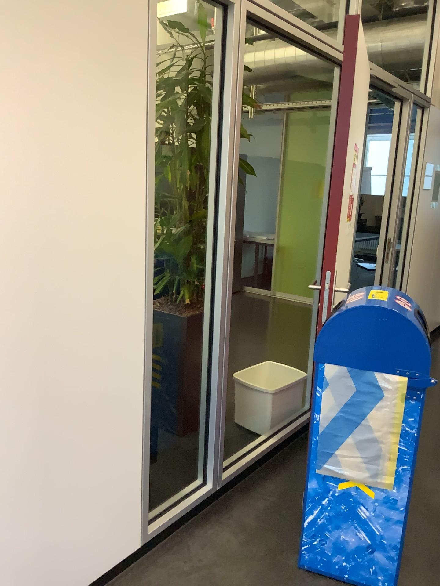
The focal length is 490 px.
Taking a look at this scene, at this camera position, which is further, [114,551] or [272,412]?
[272,412]

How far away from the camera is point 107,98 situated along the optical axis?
1425mm

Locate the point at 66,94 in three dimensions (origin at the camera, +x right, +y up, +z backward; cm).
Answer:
(-41, 52, -132)

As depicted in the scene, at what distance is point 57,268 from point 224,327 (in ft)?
2.91

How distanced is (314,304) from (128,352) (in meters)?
1.46

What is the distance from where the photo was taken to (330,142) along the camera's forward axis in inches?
75.9

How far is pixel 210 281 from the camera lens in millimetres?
2082

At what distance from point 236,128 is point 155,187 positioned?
1.02 meters

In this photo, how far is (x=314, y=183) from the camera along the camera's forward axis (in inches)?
108

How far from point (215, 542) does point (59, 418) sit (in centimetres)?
95

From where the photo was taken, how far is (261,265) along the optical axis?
2723 mm

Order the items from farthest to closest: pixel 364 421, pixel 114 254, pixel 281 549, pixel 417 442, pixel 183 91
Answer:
pixel 183 91
pixel 417 442
pixel 281 549
pixel 364 421
pixel 114 254

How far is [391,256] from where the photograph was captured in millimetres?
4105

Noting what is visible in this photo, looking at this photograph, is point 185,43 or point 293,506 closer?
point 293,506

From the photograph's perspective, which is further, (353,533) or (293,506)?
(293,506)

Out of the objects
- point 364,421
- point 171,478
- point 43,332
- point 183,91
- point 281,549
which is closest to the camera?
point 43,332

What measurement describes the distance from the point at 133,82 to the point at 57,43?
10.3 inches

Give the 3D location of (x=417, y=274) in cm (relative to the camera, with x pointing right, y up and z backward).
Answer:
(164, 10, -404)

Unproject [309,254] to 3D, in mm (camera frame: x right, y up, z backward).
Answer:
(527, 190, -2854)

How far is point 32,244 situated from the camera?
1.31 m

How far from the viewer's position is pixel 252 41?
2.41 meters

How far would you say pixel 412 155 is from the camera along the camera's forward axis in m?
3.91

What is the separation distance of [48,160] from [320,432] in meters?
1.28
